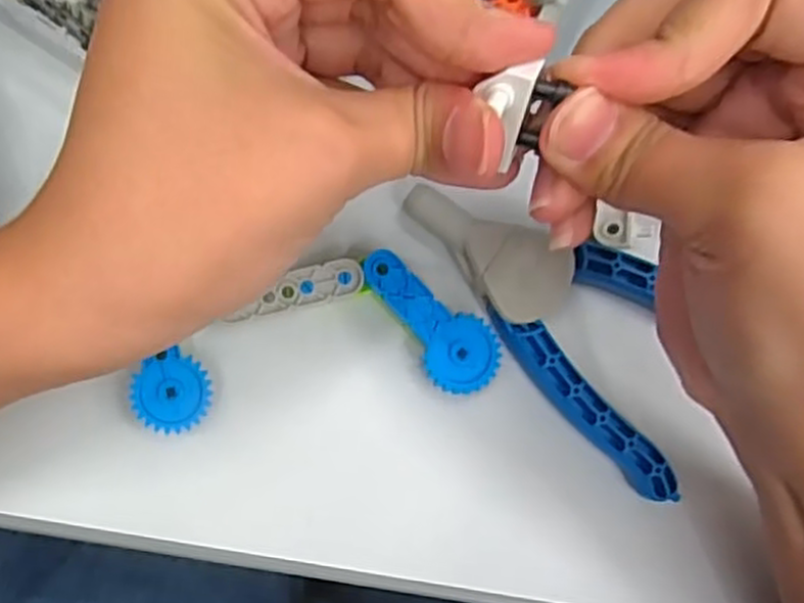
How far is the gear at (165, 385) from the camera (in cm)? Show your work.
Opposite edges: (174, 346), (174, 434)
Physical span ≈ 2.8 cm
Span in the image = 434 − 346 = 88 px
Focal length ≈ 760 px
Depth = focal length × physical span ÷ span in the image = 760 × 2.8 ÷ 88 = 24.2 cm
